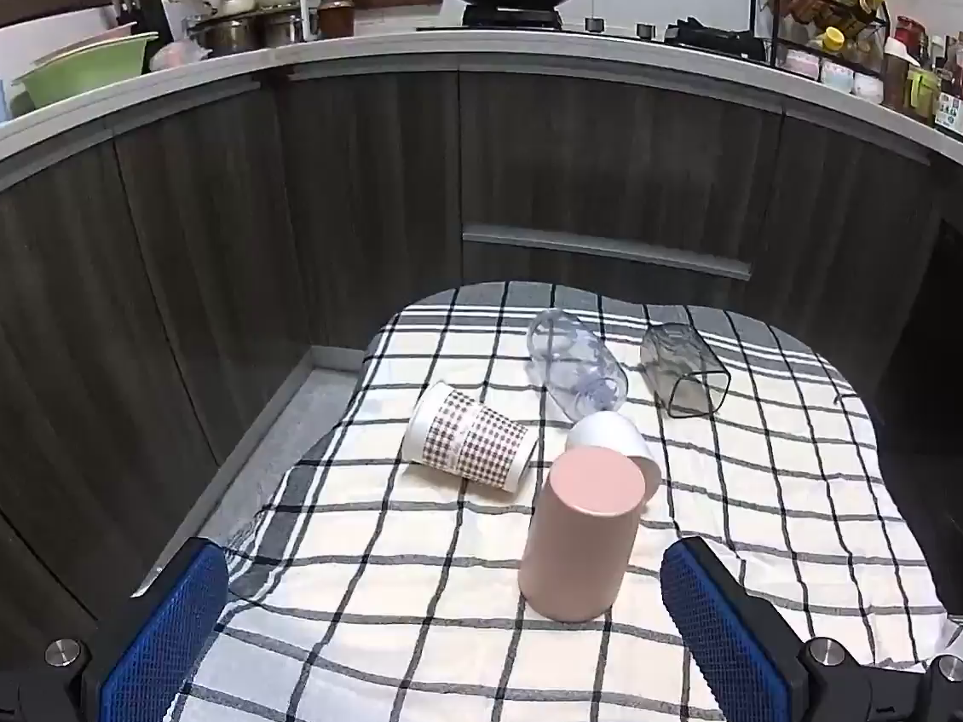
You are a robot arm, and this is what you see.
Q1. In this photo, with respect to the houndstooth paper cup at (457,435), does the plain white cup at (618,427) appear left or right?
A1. right

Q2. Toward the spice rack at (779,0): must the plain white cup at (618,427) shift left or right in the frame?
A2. right

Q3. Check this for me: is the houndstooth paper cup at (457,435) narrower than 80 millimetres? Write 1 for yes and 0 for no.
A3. 1

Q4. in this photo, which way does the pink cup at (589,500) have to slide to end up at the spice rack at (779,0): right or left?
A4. right

